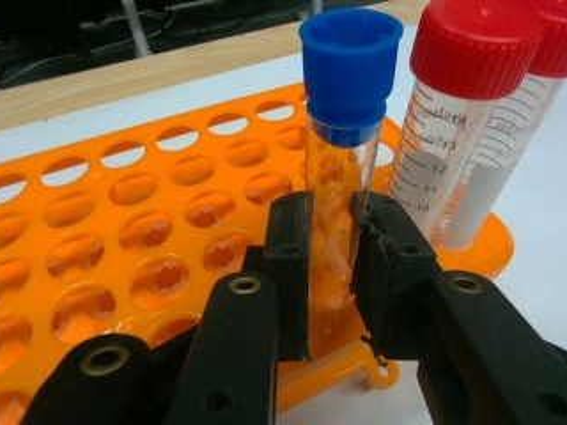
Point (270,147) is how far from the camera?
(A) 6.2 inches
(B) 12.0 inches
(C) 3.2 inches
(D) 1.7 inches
A
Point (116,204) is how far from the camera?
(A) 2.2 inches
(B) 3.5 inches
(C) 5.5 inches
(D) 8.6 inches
C
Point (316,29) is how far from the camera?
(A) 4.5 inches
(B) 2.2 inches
B
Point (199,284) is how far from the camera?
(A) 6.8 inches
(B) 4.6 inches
B
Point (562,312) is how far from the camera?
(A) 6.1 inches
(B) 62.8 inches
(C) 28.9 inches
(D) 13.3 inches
A
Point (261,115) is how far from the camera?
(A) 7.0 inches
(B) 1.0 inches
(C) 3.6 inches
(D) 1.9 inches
A
